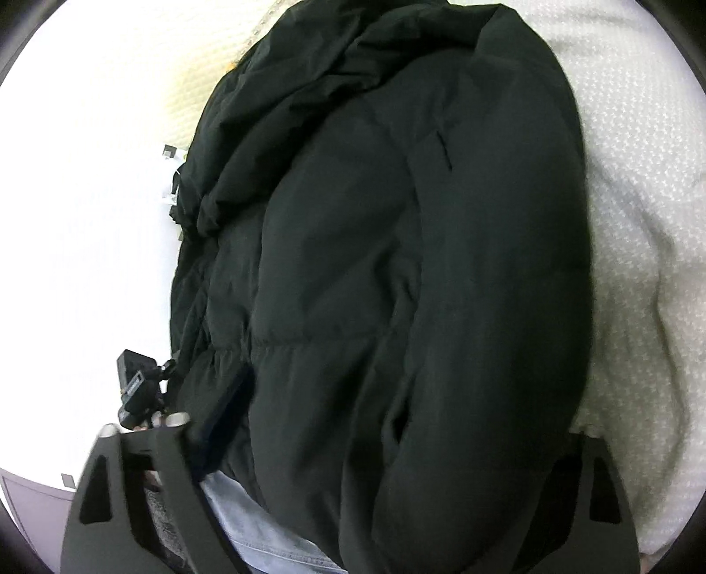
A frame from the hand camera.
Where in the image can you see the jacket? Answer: (396, 243)
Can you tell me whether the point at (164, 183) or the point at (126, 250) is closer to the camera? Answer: the point at (126, 250)
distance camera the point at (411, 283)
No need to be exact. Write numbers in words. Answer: one hundred thirty-five millimetres
